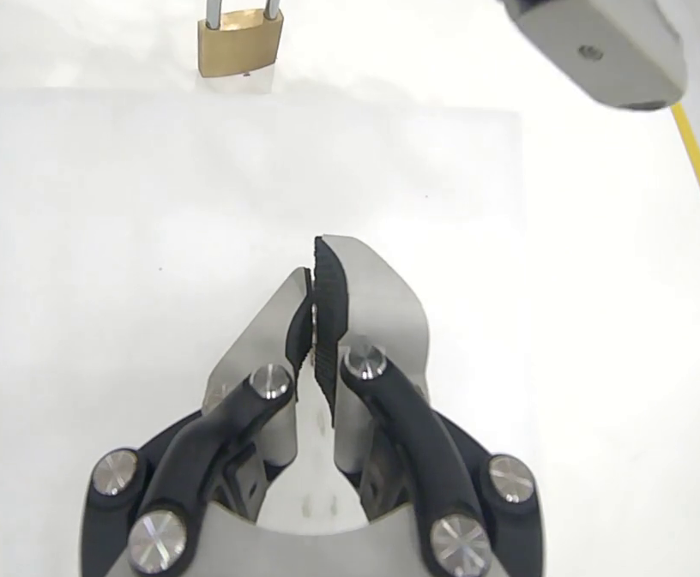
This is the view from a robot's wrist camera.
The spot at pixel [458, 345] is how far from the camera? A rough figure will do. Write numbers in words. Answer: twenty-three centimetres
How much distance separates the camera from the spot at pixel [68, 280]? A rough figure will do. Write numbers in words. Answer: seventeen centimetres
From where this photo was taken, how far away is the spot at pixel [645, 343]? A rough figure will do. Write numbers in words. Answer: twenty-seven centimetres
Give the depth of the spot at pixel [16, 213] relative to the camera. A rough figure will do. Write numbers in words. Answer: sixteen centimetres
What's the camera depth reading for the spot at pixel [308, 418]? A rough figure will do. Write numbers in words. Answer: nineteen centimetres
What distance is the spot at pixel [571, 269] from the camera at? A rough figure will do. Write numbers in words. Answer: twenty-seven centimetres
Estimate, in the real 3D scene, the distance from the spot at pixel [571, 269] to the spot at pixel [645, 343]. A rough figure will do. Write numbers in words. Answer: seven centimetres
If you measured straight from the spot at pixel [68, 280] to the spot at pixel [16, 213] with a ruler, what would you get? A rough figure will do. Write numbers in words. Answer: four centimetres
